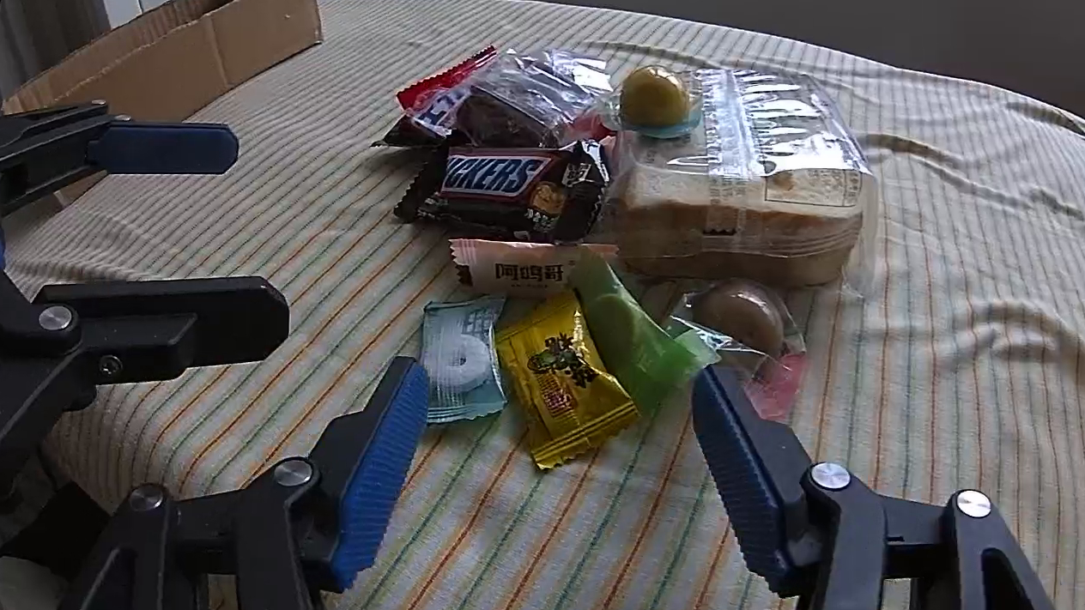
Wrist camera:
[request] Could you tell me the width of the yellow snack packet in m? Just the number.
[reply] 0.023
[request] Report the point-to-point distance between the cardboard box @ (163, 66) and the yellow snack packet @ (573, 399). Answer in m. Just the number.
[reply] 0.318
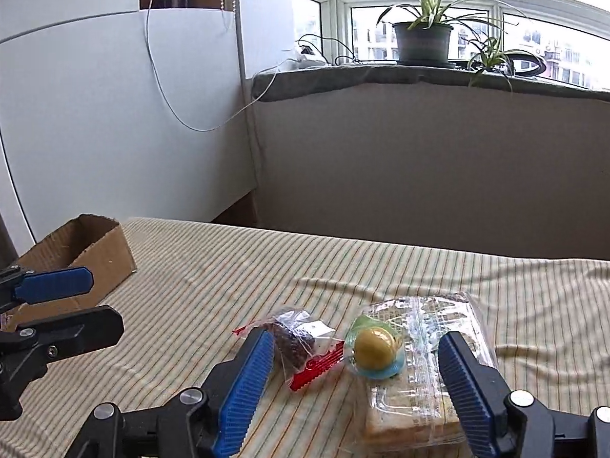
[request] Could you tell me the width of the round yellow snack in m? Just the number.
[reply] 0.026
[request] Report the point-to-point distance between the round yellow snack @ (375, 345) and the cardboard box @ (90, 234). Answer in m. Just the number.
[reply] 0.445
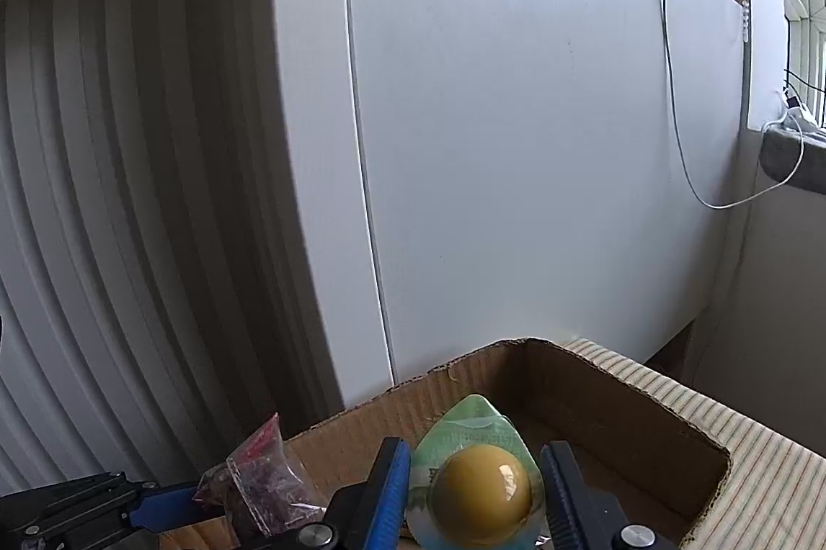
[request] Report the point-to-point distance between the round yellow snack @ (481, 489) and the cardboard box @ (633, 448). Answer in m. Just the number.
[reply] 0.181
